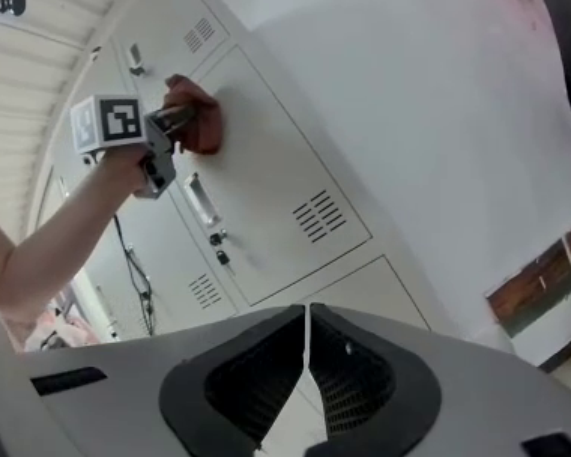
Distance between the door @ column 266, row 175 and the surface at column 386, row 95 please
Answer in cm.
58.6cm

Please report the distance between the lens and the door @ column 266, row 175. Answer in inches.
14.3in, roughly.

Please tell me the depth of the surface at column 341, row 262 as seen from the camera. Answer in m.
Roughly 0.347m.

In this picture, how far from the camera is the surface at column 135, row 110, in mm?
It's 239mm away.

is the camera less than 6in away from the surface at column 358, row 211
No

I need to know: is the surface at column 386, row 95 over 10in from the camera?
Yes

